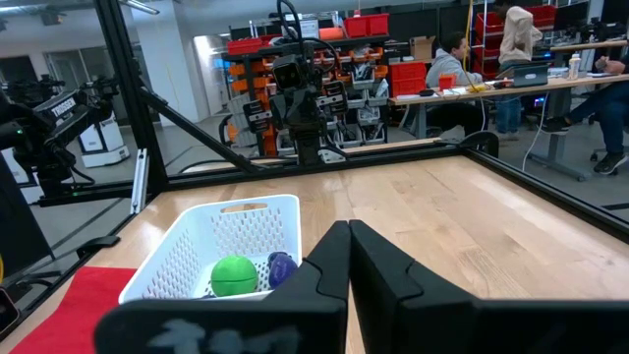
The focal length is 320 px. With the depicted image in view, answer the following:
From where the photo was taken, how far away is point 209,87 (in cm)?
432.9

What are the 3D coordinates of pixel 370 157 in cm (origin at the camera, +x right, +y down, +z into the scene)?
(11.9, -4.4, 71.7)

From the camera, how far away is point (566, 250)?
369 mm

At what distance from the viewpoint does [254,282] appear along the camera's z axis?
1.096 feet

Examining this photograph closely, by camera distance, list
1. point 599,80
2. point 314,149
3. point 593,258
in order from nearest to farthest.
point 593,258 → point 314,149 → point 599,80

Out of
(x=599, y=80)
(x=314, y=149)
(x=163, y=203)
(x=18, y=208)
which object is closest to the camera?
(x=163, y=203)

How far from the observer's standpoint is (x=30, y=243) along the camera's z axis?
1820 millimetres

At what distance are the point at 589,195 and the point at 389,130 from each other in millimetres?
1304

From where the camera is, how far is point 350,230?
0.313 feet

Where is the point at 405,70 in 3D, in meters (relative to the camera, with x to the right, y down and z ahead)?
(0.562, -0.679, 2.029)

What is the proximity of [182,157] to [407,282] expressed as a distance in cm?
344.9

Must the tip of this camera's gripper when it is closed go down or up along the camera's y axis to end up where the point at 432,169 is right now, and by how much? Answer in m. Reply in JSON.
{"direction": "up", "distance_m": 0.034}

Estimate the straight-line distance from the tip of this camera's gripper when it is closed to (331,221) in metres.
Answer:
0.392

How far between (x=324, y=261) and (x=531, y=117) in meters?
3.417

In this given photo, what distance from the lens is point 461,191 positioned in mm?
542

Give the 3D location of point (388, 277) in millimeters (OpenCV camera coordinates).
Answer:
(15, 21, 66)

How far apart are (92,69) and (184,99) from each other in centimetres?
103.0

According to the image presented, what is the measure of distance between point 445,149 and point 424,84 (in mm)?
1552

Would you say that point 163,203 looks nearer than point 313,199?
No

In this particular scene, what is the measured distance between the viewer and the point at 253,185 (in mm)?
680

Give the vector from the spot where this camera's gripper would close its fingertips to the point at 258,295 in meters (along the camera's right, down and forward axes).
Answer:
(-0.055, 0.072, 0.138)

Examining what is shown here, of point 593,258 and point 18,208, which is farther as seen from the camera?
point 18,208

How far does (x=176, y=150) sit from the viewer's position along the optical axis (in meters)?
3.314

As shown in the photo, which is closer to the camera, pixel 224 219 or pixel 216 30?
pixel 224 219

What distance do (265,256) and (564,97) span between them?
8.885 ft

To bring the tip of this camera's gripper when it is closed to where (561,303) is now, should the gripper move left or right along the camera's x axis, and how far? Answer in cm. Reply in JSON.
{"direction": "right", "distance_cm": 1.7}

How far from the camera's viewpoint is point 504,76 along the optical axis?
204.6 centimetres
